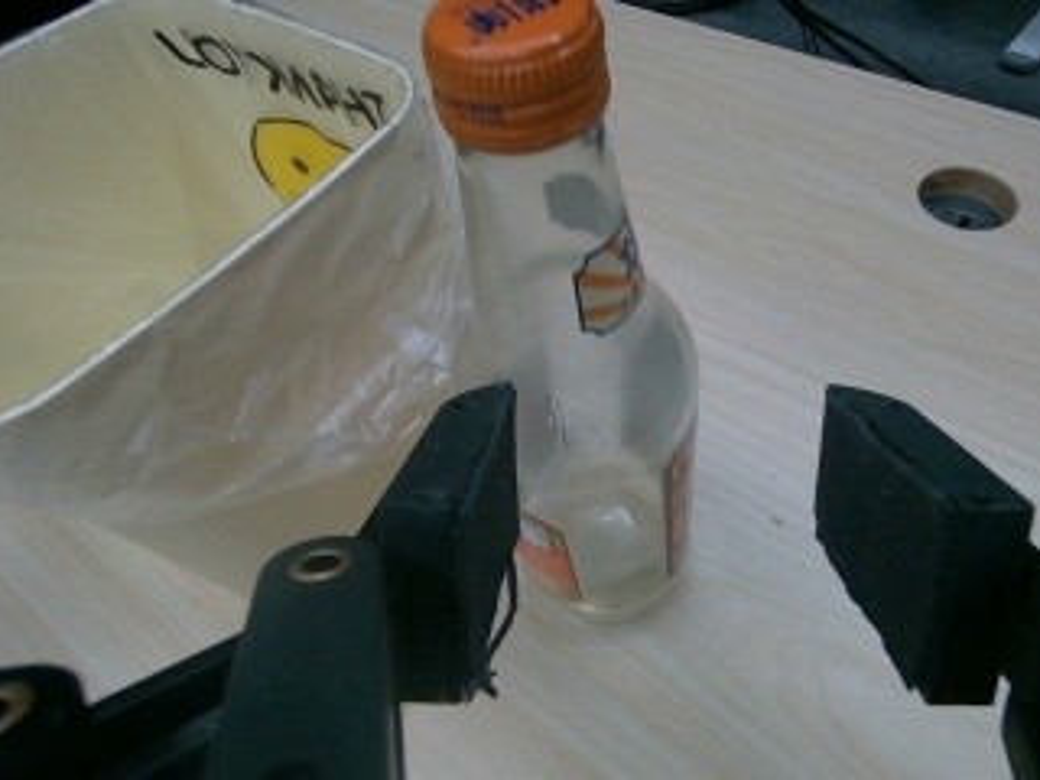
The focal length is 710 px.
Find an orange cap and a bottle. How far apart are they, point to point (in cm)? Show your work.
Orange cap: at (515, 53), depth ~ 9.8 cm
Bottle: at (580, 333), depth ~ 13.9 cm
Difference across the image ~ 3.7 cm
Depth difference = 13.9 - 9.8 = 4.1 cm
Total distance = sqrt(difference across the image**2 + depth difference**2) = sqrt(3.7**2 + 4.1**2) = 5.5 cm
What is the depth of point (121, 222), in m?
0.29
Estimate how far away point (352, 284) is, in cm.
20.6
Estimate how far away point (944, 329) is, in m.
0.32
